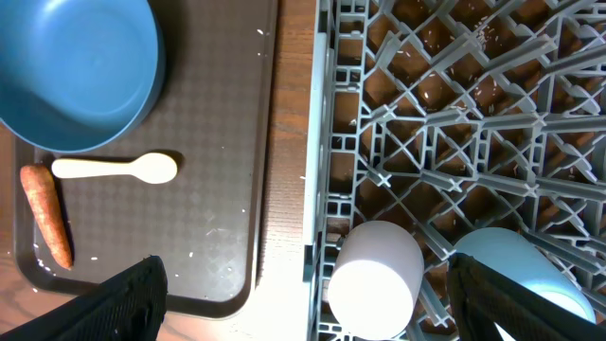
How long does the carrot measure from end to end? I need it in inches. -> 5.0 inches
